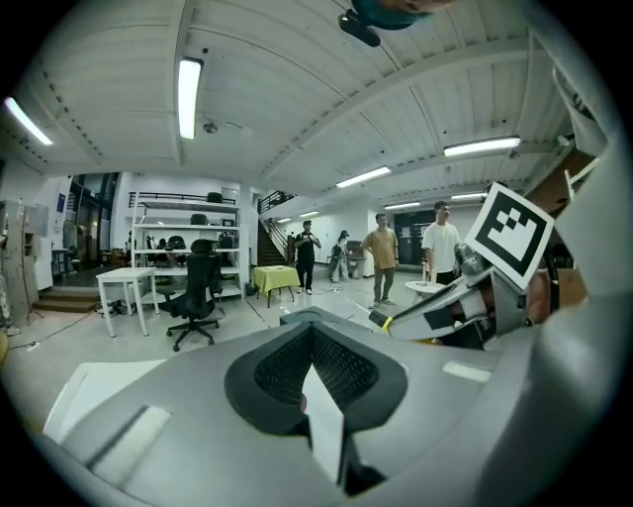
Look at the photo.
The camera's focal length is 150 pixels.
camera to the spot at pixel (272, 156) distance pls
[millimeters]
2686
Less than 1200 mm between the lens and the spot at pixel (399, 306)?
No.
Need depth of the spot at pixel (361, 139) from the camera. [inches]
83.0
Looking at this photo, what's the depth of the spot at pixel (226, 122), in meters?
1.572
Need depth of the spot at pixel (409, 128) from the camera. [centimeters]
165.3
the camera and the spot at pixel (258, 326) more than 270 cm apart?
No.
